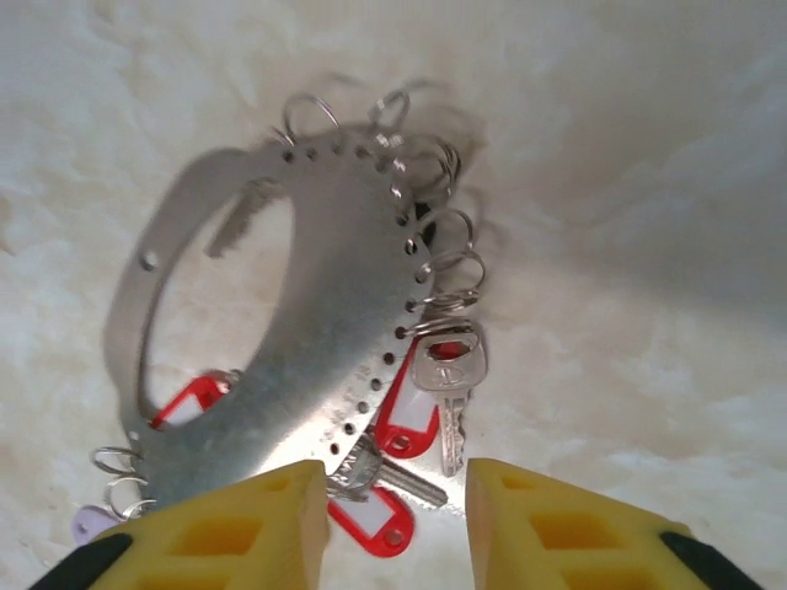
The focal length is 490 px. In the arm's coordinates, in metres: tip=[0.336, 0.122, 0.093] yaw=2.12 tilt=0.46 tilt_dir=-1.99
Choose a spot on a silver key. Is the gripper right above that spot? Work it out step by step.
Silver key: at (449, 363)
Where the gripper would land: (456, 384)
Error right in the picture ≈ -0.003 m
Error up in the picture ≈ 0.007 m
Picture right, in the arm's axes = (cos(yaw), sin(yaw)) = (cos(2.12), sin(2.12)) = (-0.522, 0.853)
Picture up, in the arm's axes = (-sin(yaw), cos(yaw)) = (-0.853, -0.522)
Move = error right * picture right + error up * picture up = -0.003 * (-0.522, 0.853) + 0.007 * (-0.853, -0.522) = (-0.004, -0.006) m
New position = tip + move = (0.336, 0.122) + (-0.004, -0.006) = (0.332, 0.116) m
Distance to move = sqrt((-0.004)^2 + (-0.006)^2) = 0.007 m
Lined up (within 0.02 m)? 0.007 < 0.02, so yes
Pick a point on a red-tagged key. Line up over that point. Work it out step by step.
Red-tagged key: at (381, 523)
Where the gripper would land: (456, 384)
Error right in the picture ≈ -0.029 m
Error up in the picture ≈ -0.057 m
Picture right, in the arm's axes = (cos(yaw), sin(yaw)) = (cos(2.12), sin(2.12)) = (-0.522, 0.853)
Picture up, in the arm's axes = (-sin(yaw), cos(yaw)) = (-0.853, -0.522)
Move = error right * picture right + error up * picture up = -0.029 * (-0.522, 0.853) + (-0.057) * (-0.853, -0.522) = (0.064, 0.005) m
New position = tip + move = (0.336, 0.122) + (0.064, 0.005) = (0.400, 0.127) m
Distance to move = sqrt(0.064^2 + 0.005^2) = 0.064 m
Lined up to begin with (within 0.02 m)? 0.064 >= 0.02, so no
